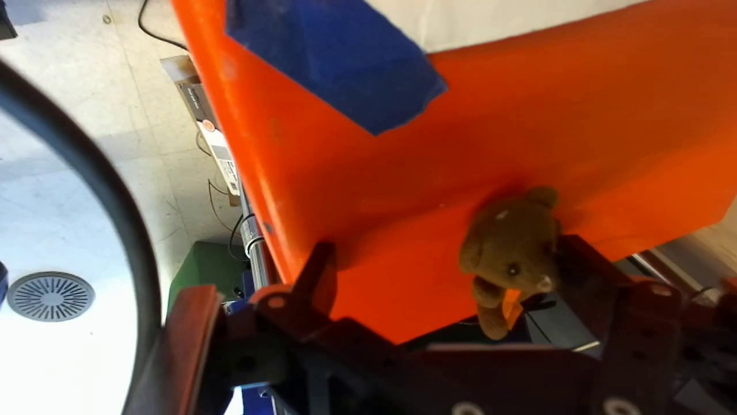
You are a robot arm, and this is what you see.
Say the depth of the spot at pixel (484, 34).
roughly 4.8 in

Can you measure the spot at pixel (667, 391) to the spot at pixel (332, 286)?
roughly 3.8 in

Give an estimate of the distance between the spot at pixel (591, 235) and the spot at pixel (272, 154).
roughly 6.3 in

